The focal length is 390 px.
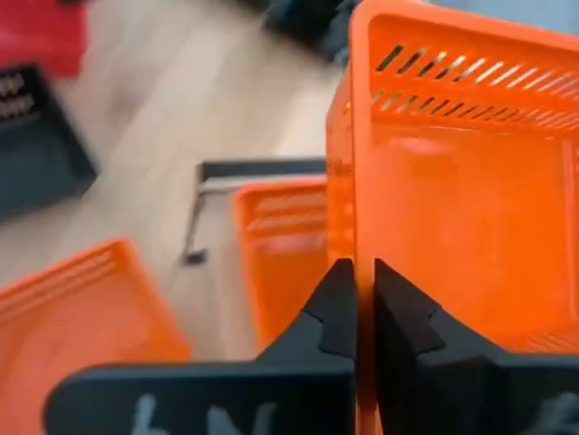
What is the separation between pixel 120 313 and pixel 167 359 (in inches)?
2.14

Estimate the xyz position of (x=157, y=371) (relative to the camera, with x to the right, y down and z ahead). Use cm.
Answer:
(-1.2, 1.4, 3.6)

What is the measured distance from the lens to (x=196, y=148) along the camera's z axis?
0.409 m

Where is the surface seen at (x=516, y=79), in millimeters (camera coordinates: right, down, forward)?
(87, -53, 142)

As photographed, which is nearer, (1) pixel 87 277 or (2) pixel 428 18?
(2) pixel 428 18

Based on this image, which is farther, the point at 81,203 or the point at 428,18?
the point at 81,203

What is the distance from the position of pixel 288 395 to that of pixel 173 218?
0.361 m

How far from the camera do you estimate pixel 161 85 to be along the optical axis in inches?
16.54

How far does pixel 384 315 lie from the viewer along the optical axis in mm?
78

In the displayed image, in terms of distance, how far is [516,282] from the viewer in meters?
0.191

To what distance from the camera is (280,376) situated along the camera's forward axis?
0.114 ft

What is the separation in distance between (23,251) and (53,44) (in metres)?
0.177

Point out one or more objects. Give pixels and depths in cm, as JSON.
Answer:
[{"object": "orange basket", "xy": [504, 206], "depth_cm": 19.2}]

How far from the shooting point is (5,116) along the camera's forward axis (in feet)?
1.166

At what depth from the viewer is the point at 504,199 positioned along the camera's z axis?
0.630ft

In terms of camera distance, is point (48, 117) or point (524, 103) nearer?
point (524, 103)

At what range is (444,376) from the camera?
0.164 ft

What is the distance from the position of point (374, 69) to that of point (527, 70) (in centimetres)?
5.8
